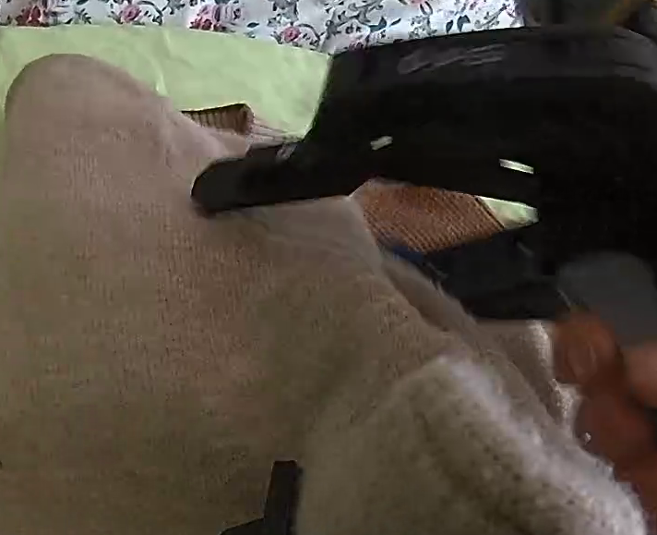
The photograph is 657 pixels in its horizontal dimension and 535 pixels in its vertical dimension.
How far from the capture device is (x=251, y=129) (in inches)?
13.06

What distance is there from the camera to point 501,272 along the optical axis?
13.1 cm

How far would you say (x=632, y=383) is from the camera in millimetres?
97

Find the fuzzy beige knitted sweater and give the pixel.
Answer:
(113,343)

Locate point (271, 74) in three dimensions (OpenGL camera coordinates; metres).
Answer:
(-0.044, 0.153, -0.432)

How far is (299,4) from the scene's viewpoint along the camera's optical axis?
467 mm

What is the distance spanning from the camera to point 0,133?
28.9 centimetres

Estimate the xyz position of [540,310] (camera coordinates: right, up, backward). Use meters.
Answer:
(0.051, -0.009, -0.130)

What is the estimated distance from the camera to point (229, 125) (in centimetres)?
33.4

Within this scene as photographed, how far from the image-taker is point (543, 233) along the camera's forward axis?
0.126 m

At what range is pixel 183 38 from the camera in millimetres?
425
